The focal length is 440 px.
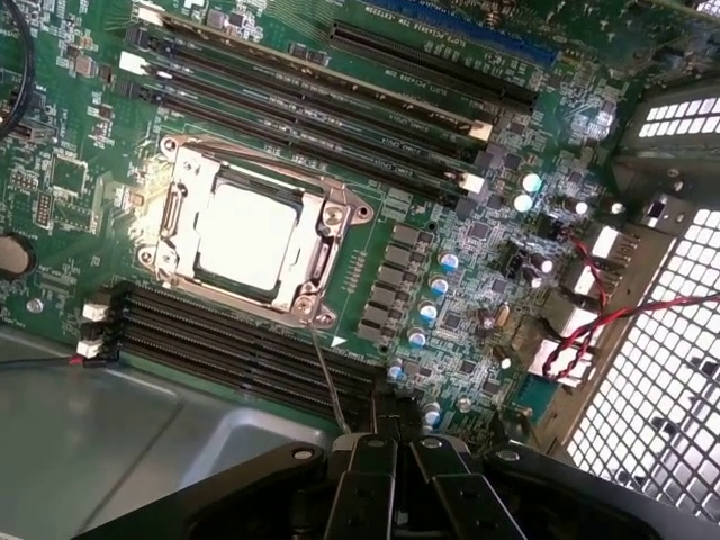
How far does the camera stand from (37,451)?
0.174 metres

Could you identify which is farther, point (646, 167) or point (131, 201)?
point (131, 201)

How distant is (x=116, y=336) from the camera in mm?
225

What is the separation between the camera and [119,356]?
23.2cm

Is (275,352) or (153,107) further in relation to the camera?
(275,352)

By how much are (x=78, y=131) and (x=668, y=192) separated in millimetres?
262

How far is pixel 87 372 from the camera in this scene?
0.736ft

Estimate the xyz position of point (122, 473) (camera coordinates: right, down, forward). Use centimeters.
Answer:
(-9.6, 8.0, 17.8)

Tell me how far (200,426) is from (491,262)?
0.532 feet

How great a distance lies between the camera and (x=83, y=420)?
196 millimetres

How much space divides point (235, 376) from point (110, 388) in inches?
2.39

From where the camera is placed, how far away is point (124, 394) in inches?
8.62

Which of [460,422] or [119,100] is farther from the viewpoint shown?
[460,422]

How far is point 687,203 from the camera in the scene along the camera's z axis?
0.167 meters

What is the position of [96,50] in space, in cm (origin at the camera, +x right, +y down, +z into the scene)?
(-11.7, -10.0, 19.4)

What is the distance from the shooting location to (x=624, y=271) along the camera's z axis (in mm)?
190

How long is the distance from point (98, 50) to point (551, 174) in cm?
21.0
